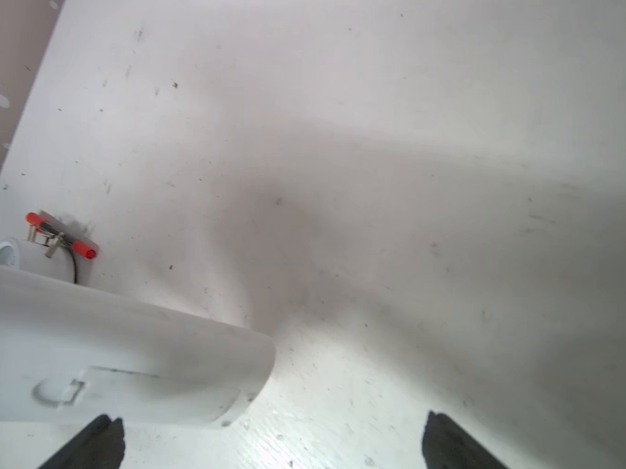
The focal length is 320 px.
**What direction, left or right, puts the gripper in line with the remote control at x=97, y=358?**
Left

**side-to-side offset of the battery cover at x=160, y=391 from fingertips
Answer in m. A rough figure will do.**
0.04 m left

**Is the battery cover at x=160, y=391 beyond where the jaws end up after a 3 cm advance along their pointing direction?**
No

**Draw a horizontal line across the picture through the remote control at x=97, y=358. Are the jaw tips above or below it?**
Below

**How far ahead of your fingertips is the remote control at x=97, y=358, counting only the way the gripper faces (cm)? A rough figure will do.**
About 1 cm

